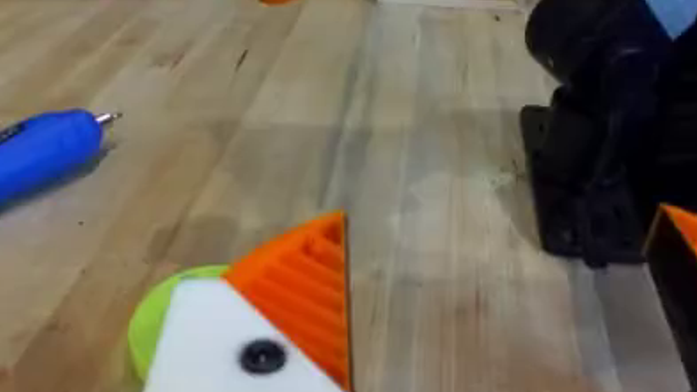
Of the spot at pixel 263,169 and the spot at pixel 589,15, the shallower in depth is the spot at pixel 589,15.
As far as I can tell, the spot at pixel 195,384 is 4.2 inches from the camera.
The range from the camera to the spot at pixel 64,73 is 24.3 inches.
Depth-wise, of the spot at pixel 279,307 and the spot at pixel 263,220, the nearer is the spot at pixel 279,307.
The spot at pixel 593,61 sits 15.8 inches from the camera.
The spot at pixel 263,220 and the spot at pixel 589,15 are 9.8 inches apart.
The spot at pixel 593,61 lies at a distance from the spot at pixel 64,73 of about 18.8 inches.
